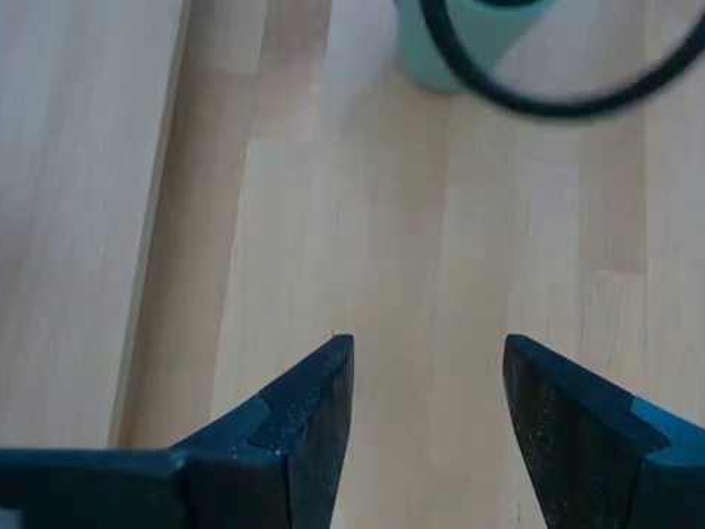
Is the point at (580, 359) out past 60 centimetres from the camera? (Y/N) N
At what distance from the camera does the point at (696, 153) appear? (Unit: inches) 12.6 inches
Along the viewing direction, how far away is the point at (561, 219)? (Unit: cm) 31.7 centimetres
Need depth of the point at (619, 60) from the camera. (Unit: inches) 13.2 inches
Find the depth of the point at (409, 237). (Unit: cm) 32.0 centimetres
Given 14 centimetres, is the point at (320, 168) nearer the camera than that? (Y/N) N
